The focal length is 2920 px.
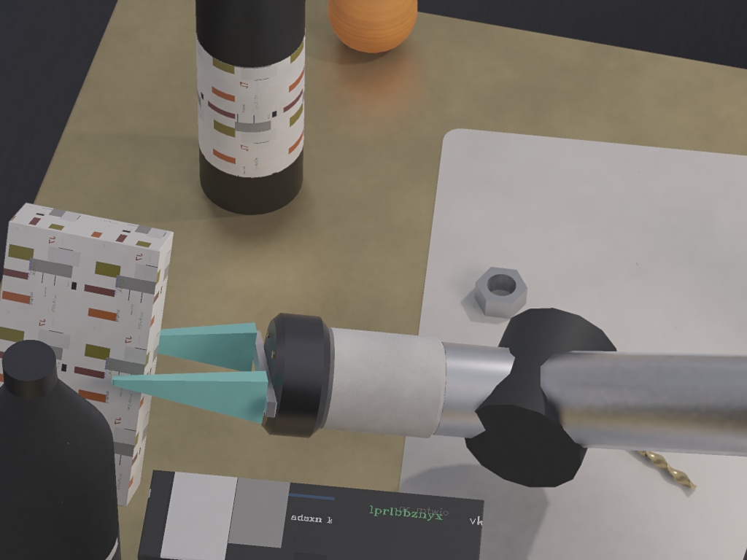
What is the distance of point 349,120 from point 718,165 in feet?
0.910

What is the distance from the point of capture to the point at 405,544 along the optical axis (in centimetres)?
156.2

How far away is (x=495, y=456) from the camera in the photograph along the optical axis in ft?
6.188

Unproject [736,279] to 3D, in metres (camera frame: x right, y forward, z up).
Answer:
(0.260, 2.092, 0.000)

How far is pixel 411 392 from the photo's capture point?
184.9 cm

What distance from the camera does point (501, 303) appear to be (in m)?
2.051

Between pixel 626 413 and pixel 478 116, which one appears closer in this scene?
pixel 626 413

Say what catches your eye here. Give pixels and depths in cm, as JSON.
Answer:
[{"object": "box", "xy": [90, 313], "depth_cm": 181.4}]

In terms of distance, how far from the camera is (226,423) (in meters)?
1.994

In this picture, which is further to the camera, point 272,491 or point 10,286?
point 10,286

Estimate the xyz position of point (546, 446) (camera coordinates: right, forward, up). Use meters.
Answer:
(0.110, 1.860, -0.106)

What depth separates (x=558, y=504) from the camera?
6.413ft

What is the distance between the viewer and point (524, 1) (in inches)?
130.73

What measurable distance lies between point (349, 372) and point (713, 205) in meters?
0.413

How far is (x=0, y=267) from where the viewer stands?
3.033m

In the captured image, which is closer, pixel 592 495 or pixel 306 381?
pixel 306 381

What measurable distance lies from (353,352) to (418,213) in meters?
0.299

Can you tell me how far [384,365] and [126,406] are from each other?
0.541 feet
